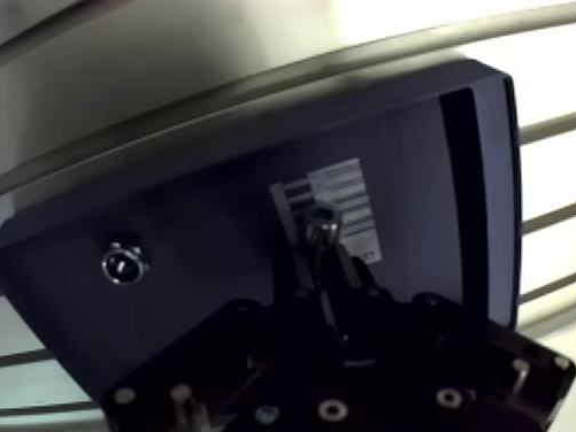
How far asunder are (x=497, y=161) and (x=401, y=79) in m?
0.04

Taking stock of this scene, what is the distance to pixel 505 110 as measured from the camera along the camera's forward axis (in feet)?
0.45

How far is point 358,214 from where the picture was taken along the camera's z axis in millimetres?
177

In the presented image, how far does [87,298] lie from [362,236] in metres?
0.13

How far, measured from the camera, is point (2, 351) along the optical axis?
0.698ft

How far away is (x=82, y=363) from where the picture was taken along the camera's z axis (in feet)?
0.62

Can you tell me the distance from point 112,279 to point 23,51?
0.328 feet

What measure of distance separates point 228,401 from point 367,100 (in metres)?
0.10

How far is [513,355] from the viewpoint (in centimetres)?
10.8

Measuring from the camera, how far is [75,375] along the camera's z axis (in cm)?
18.5

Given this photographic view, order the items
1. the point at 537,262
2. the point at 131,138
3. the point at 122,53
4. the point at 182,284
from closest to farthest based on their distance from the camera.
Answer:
the point at 122,53, the point at 131,138, the point at 182,284, the point at 537,262

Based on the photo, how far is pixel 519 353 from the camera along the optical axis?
0.11 m

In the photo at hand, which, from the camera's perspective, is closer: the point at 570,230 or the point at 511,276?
the point at 511,276

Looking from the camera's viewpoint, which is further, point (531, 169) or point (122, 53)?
point (531, 169)

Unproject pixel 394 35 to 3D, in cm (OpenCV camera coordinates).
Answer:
(4.0, -6.6, 15.0)

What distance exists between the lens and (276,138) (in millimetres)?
135

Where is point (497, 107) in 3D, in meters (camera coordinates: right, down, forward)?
(0.072, -0.037, 0.136)

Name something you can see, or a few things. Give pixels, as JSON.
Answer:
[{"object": "black tray", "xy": [214, 172]}]
